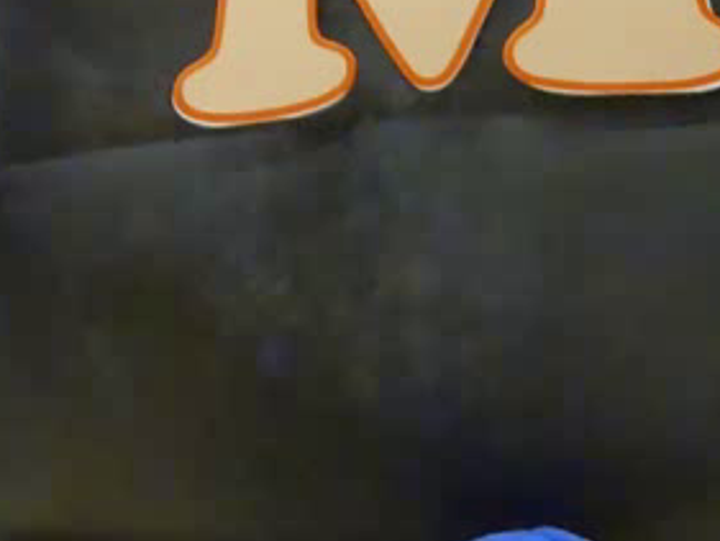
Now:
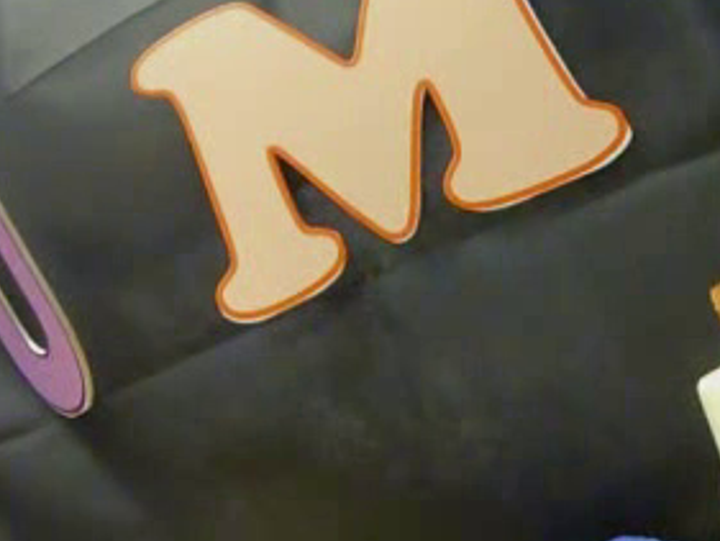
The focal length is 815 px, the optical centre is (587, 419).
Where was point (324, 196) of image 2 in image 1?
[357, 10]
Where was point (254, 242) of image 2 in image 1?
[250, 36]
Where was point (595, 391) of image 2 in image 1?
[587, 343]
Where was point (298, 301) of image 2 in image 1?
[271, 118]
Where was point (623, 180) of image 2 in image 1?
[715, 116]
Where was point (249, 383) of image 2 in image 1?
[171, 199]
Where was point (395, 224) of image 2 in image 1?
[428, 68]
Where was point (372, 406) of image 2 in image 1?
[304, 277]
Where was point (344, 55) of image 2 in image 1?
out of view
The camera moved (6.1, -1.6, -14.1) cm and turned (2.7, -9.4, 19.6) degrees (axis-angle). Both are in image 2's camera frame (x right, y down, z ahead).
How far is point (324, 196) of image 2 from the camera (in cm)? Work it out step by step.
Match in image 1: (357, 10)
Lens distortion: too large to triangulate
Depth by eye: about 68.7 cm
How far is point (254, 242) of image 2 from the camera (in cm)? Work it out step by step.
Match in image 1: (250, 36)
Lens distortion: too large to triangulate
Depth by eye: about 69.3 cm
